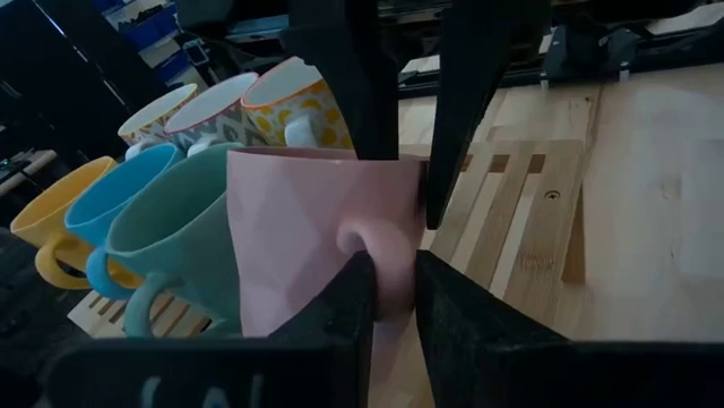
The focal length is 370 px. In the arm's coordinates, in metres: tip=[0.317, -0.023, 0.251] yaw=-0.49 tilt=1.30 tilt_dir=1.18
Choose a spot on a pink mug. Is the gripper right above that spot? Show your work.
Pink mug: at (306, 237)
Going straight down, the gripper lands at: (398, 271)
Offset right in the image ≈ -0.029 m
Offset up in the image ≈ 0.016 m
Image right, in the arm's axes = (cos(yaw), sin(yaw)) = (cos(-0.49), sin(-0.49)) = (0.882, -0.471)
Image up, in the arm's axes = (-sin(yaw), cos(yaw)) = (0.471, 0.882)
Move = offset right · image right + offset up · image up = -0.029 · (0.882, -0.471) + 0.016 · (0.471, 0.882) = (-0.018, 0.028) m
Target = tip + move = (0.317, -0.023) + (-0.018, 0.028) = (0.299, 0.005) m
Length of the move = √((-0.018)² + 0.028²) = 0.033 m
Lined up (within 0.02 m)? 0.033 ≥ 0.02, so no
